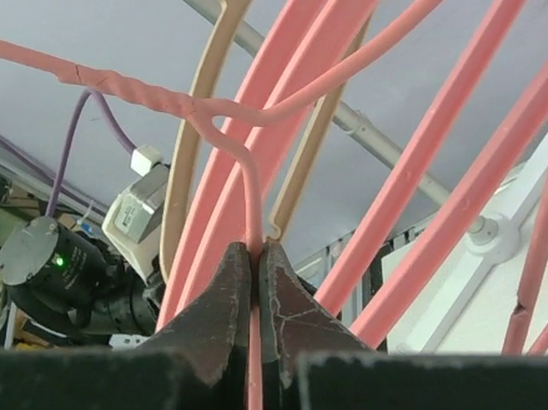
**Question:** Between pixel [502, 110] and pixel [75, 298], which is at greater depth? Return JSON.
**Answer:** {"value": "pixel [502, 110]"}

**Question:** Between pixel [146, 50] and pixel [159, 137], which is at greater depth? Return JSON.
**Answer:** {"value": "pixel [159, 137]"}

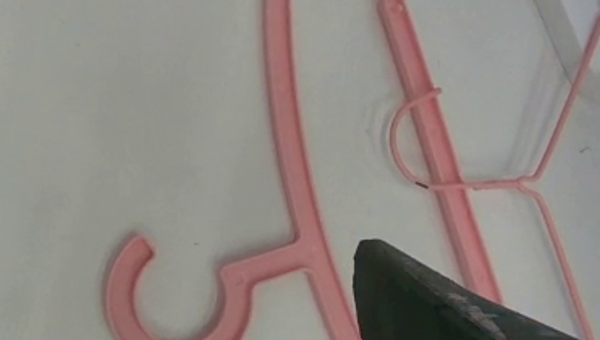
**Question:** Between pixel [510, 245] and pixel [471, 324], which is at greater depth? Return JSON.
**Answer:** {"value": "pixel [510, 245]"}

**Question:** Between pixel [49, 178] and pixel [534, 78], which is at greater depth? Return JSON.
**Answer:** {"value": "pixel [534, 78]"}

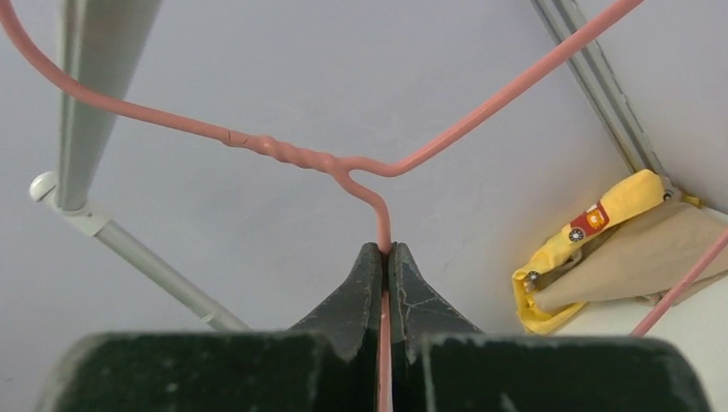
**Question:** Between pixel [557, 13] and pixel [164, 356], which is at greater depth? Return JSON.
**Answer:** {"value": "pixel [557, 13]"}

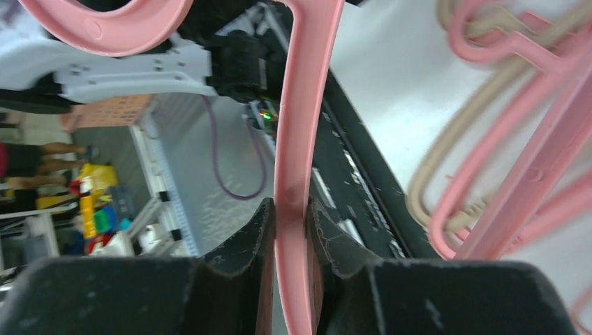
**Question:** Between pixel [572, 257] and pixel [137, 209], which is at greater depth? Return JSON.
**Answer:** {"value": "pixel [137, 209]"}

